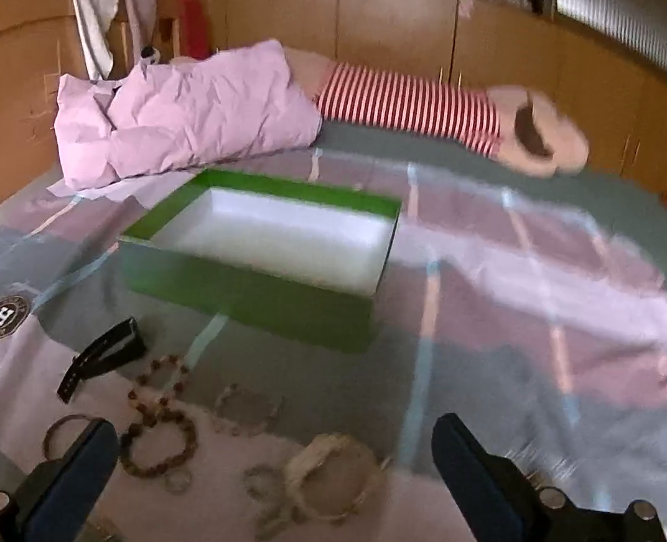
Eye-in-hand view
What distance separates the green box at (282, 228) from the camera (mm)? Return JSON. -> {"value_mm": 527}
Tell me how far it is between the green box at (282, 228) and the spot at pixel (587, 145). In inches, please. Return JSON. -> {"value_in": 40}
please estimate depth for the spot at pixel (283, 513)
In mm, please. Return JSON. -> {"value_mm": 229}
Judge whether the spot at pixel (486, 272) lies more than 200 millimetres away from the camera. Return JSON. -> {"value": true}
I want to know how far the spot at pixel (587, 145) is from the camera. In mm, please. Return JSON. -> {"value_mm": 951}
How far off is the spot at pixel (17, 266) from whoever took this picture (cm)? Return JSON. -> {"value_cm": 41}
